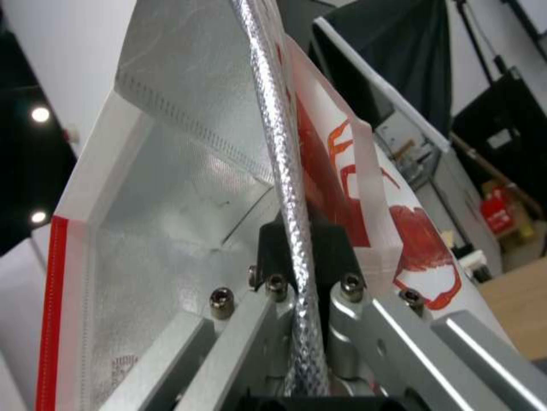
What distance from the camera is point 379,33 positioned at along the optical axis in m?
1.018

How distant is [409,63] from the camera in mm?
1029

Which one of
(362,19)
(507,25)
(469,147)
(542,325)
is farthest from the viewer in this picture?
(469,147)

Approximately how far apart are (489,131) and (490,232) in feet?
1.916

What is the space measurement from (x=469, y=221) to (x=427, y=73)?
133.1cm

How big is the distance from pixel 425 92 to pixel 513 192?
174.4cm

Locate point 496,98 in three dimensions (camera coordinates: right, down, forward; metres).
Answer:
(1.634, -0.603, 1.971)

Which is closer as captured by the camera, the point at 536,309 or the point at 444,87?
the point at 536,309

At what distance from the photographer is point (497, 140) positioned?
2.091m

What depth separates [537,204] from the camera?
2.089 metres

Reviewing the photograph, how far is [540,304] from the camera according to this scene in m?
0.486

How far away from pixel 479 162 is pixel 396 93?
5.652 ft

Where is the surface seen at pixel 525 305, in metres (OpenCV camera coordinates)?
(0.473, 0.134, 0.506)

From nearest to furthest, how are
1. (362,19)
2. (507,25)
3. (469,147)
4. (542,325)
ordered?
(542,325) < (362,19) < (507,25) < (469,147)

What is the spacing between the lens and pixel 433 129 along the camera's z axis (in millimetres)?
1037

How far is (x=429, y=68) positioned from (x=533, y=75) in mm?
1528

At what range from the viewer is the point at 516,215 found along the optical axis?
2.054 metres

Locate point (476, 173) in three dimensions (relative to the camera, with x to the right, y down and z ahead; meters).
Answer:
(1.706, -0.220, 2.261)

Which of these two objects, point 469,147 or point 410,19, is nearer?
point 410,19

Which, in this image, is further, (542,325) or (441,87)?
(441,87)

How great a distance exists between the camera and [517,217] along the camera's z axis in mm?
2037

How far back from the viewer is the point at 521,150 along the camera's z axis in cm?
202.2

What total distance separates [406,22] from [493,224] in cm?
169.5
